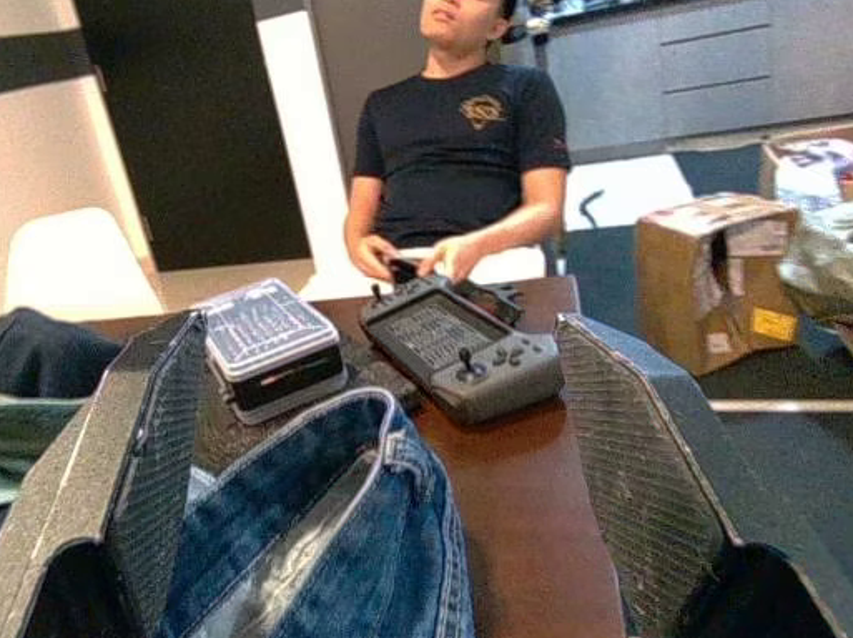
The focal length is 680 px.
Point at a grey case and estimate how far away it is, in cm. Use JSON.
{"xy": [275, 341], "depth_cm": 49.8}
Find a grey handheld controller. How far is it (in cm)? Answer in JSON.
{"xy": [461, 344], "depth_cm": 49.3}
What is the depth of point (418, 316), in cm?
55.5
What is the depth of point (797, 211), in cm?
135.2
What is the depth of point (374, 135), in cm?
136.8
